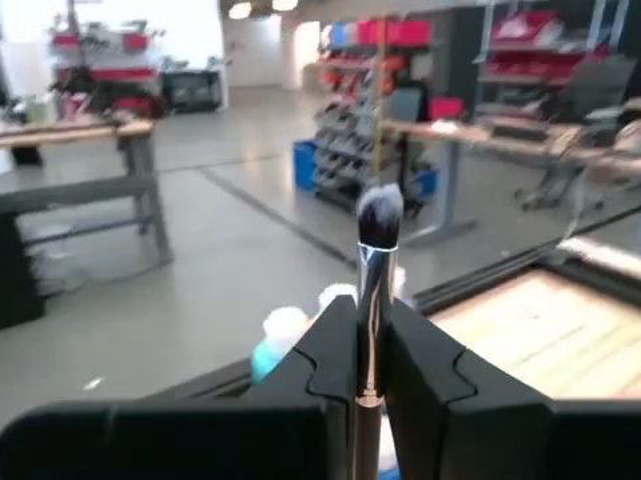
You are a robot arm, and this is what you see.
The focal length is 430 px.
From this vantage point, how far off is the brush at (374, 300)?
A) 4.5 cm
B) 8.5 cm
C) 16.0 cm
B
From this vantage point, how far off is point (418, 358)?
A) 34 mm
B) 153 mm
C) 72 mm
C
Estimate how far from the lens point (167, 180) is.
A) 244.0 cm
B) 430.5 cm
B
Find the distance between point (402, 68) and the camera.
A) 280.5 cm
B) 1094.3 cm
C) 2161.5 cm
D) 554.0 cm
A
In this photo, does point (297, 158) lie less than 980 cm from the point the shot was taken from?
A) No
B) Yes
B
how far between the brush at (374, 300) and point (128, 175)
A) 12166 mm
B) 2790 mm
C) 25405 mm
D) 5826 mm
B
